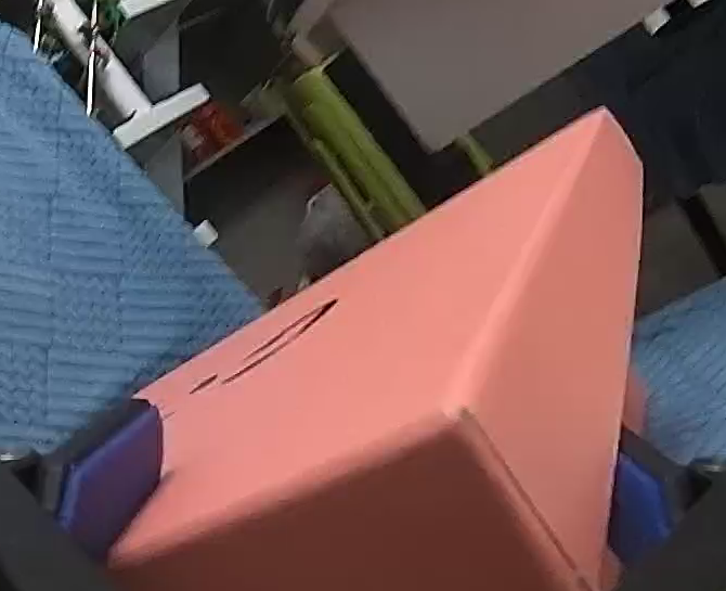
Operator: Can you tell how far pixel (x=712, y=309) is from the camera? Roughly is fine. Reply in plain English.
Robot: Along the camera's viewing axis, pixel (x=712, y=309) is 434 mm out.
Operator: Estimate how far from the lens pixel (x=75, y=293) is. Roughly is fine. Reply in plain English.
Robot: In camera coordinates, pixel (x=75, y=293) has a depth of 564 mm.
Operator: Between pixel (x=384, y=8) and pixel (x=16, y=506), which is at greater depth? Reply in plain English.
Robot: Of pixel (x=384, y=8) and pixel (x=16, y=506), the one with the larger depth is pixel (x=384, y=8).
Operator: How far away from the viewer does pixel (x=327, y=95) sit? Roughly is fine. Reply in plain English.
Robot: Pixel (x=327, y=95) is at a depth of 1765 mm.
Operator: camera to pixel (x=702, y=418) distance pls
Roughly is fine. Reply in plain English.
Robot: Seen from the camera, pixel (x=702, y=418) lies at a depth of 361 mm.
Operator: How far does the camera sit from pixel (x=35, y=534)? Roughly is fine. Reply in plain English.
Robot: The camera sees pixel (x=35, y=534) at a depth of 77 mm.
